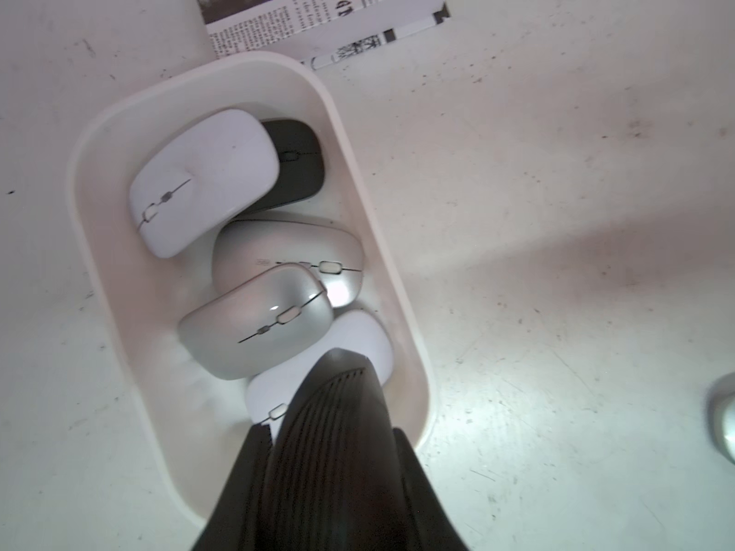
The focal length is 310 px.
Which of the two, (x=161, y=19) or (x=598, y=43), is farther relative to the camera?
(x=598, y=43)

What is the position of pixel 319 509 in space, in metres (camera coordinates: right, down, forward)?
(-0.010, 0.043, 0.061)

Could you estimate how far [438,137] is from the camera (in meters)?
0.246

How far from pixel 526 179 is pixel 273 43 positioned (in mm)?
208

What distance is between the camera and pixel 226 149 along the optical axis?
0.624 feet

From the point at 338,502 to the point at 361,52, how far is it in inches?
10.88

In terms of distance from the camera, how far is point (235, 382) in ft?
0.757

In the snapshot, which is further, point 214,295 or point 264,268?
point 214,295

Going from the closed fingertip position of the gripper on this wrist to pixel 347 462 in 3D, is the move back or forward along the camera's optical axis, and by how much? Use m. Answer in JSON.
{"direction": "back", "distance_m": 0.028}

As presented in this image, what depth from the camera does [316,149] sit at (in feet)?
0.720

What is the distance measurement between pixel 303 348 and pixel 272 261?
0.199 ft

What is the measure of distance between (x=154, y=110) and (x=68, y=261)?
0.457ft

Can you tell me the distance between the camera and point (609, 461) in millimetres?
251

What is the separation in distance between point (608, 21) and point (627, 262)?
18.2cm

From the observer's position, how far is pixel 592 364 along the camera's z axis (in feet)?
0.825

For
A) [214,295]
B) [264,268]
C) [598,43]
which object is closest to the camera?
[264,268]

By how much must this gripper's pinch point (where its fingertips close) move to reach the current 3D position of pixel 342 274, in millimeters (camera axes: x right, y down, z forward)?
(-12, -50, 122)

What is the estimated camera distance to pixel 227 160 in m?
0.190

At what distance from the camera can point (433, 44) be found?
0.812 feet

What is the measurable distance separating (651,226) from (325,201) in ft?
0.841

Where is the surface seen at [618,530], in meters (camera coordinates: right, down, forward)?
(0.189, 0.182, 0.250)

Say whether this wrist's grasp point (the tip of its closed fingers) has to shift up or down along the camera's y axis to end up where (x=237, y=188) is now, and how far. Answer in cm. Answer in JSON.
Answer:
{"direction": "up", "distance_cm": 10.1}

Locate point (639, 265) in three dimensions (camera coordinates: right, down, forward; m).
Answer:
(0.212, -0.007, 0.255)

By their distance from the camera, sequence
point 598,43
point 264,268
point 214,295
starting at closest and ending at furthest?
point 264,268 < point 214,295 < point 598,43

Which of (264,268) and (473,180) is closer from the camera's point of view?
(264,268)

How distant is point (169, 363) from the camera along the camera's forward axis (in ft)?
0.666

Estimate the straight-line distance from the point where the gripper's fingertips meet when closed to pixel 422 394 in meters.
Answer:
0.108
